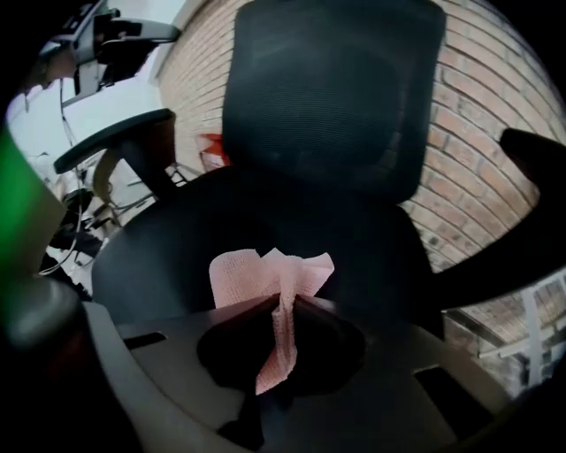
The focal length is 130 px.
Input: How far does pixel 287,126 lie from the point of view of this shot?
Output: 25.7 cm
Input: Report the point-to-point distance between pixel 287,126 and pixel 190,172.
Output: 206.8 cm
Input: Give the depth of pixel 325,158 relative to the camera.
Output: 27.1 cm
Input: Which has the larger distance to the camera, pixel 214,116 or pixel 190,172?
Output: pixel 190,172
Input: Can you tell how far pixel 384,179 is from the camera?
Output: 23.3 cm
